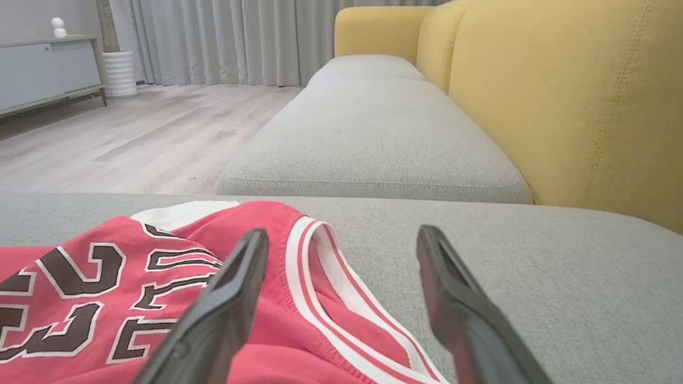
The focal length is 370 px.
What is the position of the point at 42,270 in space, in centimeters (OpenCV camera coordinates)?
(-19.8, 5.2, 23.7)

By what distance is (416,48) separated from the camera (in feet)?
8.705

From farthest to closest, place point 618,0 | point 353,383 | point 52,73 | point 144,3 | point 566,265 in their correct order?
1. point 144,3
2. point 52,73
3. point 618,0
4. point 566,265
5. point 353,383

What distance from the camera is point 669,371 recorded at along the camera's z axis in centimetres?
22.0

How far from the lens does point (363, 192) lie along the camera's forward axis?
2.000 ft

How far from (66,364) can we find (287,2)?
12.268ft

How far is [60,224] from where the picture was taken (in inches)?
15.03

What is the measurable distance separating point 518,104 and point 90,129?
237.2 centimetres

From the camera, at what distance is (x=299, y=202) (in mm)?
444

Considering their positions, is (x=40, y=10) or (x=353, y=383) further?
(x=40, y=10)

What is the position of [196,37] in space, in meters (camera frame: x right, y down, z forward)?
(-1.404, -1.497, 3.636)

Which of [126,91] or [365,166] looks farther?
[126,91]

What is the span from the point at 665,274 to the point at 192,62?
407.1 centimetres

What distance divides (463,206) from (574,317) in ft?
0.660

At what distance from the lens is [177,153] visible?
5.883ft

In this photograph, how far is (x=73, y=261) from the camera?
0.248m

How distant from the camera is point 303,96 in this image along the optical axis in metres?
1.214

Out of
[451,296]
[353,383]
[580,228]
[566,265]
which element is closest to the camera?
[451,296]

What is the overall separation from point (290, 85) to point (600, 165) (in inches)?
135.90

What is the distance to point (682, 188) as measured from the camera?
51.1 cm

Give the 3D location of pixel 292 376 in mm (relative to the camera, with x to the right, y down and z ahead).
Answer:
(-23, 88, 172)

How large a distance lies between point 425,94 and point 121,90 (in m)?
2.869

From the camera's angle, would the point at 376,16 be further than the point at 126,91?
No
